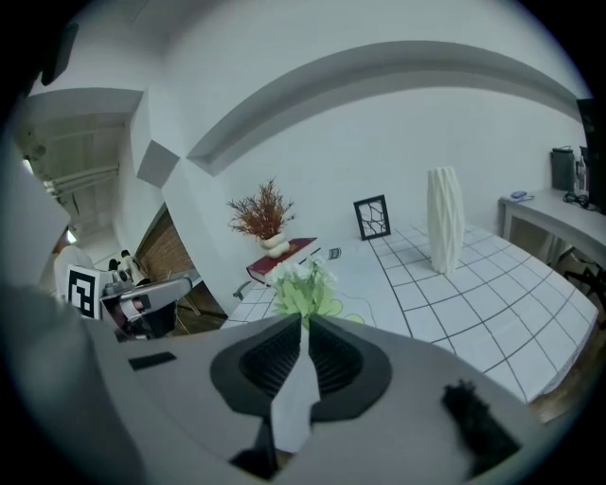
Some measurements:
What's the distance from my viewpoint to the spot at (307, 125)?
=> 54.5 centimetres.
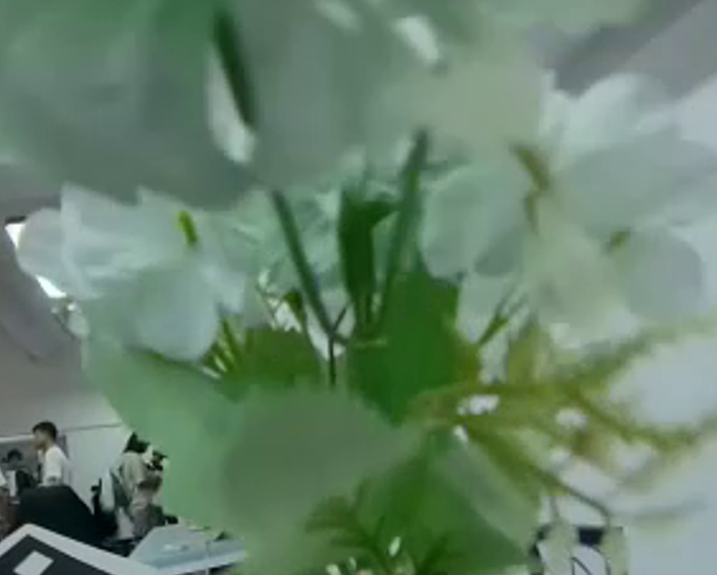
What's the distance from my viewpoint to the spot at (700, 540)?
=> 26.8 centimetres.
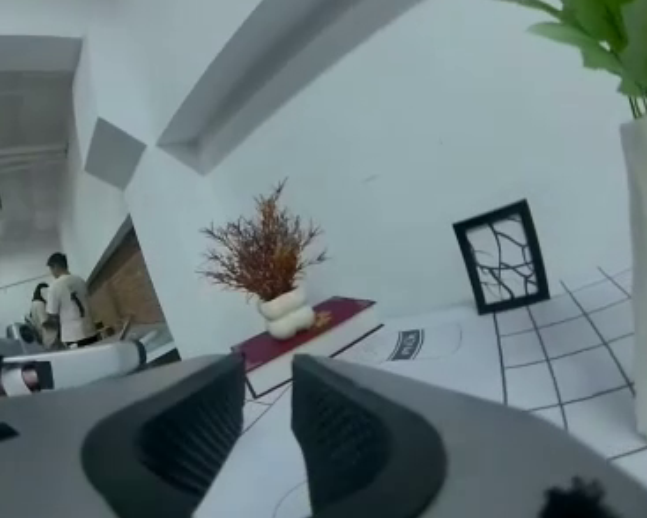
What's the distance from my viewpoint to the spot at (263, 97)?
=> 66.2 centimetres.
